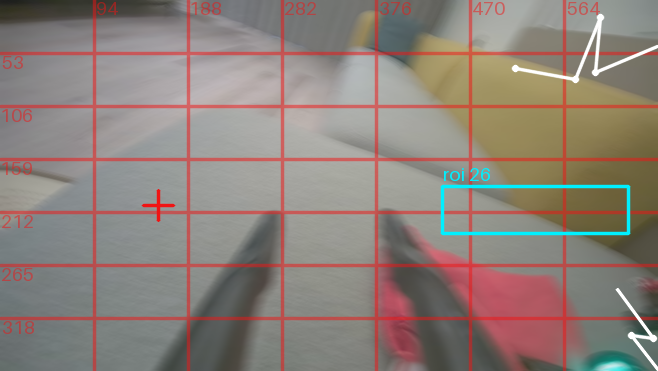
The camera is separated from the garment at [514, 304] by 229mm.
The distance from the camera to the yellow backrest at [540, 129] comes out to 745mm.
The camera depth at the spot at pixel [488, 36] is 1870mm.
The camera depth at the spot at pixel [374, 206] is 332mm.
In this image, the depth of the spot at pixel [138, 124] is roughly 927mm.
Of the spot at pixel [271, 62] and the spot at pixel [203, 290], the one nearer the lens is the spot at pixel [203, 290].
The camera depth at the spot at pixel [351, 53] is 2246mm.
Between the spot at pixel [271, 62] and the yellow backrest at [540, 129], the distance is 2153mm.
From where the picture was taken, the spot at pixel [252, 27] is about 3313mm away.
